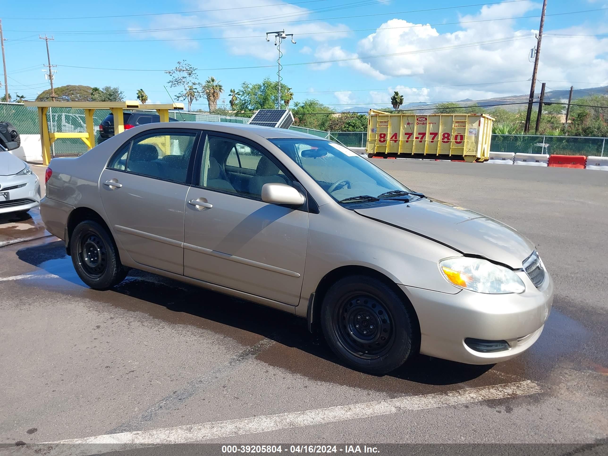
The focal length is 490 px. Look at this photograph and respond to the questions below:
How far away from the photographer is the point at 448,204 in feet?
14.4

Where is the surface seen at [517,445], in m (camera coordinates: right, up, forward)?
(1.18, -1.21, 2.70)

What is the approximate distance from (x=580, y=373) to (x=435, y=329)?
4.34 feet

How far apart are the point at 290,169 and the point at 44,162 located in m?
14.8

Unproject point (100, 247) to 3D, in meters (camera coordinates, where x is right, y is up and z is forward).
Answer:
(-2.06, -0.19, 4.93)

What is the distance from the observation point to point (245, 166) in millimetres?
4250

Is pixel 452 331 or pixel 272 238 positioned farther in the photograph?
pixel 272 238

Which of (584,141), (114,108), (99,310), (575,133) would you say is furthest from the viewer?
(575,133)

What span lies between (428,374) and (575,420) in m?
0.94

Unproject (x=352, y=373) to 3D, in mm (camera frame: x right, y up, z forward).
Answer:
(347, -1044, 3504)

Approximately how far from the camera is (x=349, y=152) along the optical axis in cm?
481

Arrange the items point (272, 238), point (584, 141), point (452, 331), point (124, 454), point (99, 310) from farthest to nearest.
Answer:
point (584, 141), point (99, 310), point (272, 238), point (452, 331), point (124, 454)

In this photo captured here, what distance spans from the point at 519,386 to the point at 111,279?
12.5 ft

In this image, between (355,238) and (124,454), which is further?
(355,238)

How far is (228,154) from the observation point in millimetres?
4285

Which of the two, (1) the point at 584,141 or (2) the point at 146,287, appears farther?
(1) the point at 584,141

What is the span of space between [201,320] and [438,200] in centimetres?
242

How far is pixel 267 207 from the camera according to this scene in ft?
12.5

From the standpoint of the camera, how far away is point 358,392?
10.6ft

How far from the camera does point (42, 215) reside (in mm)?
5391

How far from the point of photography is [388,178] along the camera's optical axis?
15.5 feet

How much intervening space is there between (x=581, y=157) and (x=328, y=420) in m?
27.4

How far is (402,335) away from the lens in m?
3.26
